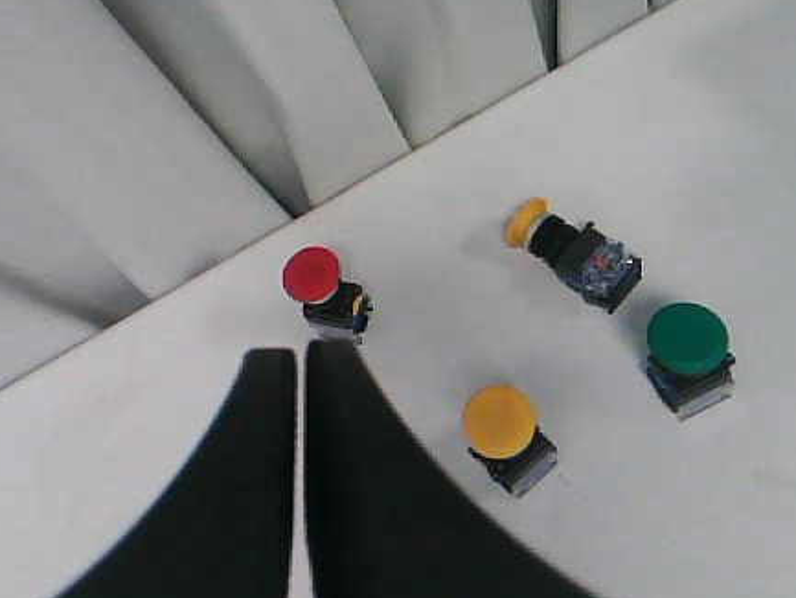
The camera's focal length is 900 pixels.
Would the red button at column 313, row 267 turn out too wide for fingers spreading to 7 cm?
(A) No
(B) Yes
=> A
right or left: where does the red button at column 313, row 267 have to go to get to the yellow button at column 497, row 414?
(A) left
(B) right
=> B
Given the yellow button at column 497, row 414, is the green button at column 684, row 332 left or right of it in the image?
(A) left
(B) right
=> B
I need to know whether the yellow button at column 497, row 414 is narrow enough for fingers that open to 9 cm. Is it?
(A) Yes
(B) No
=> A
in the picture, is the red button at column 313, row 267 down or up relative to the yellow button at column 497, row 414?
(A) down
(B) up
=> B
